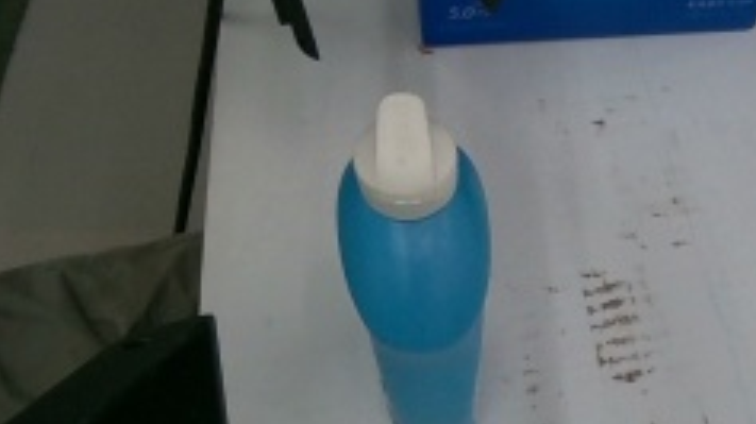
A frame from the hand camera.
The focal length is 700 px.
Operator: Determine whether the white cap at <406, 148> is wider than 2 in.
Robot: No
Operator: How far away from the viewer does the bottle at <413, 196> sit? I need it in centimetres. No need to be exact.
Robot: About 21 cm
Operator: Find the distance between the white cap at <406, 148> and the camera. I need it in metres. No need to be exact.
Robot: About 0.21 m
